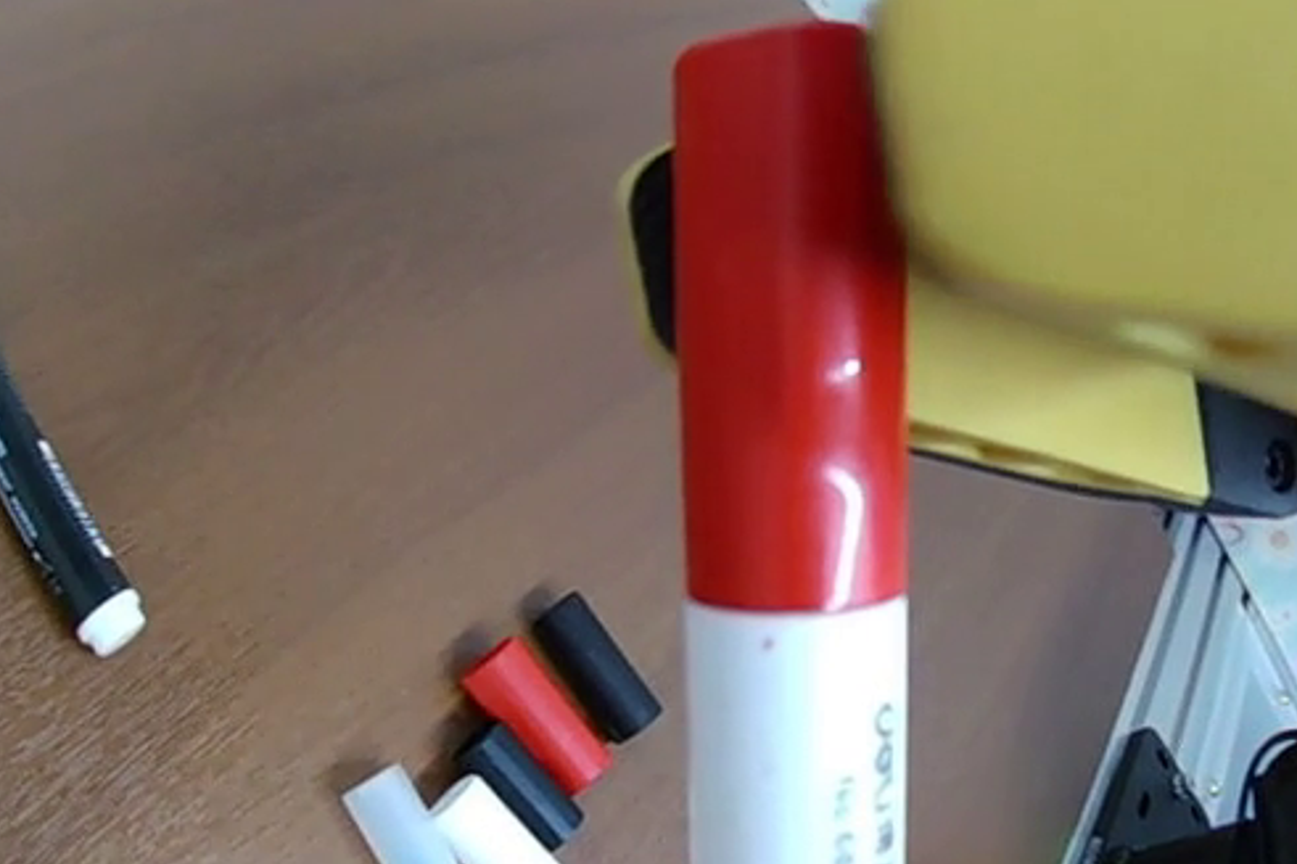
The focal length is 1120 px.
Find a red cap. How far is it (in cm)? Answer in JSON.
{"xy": [788, 244], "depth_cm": 6.6}
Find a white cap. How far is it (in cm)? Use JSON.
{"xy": [474, 817], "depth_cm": 23.2}
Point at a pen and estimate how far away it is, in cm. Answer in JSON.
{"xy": [56, 527], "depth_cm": 18.1}
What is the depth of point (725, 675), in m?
0.07
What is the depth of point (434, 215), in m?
0.30
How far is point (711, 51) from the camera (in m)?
0.07
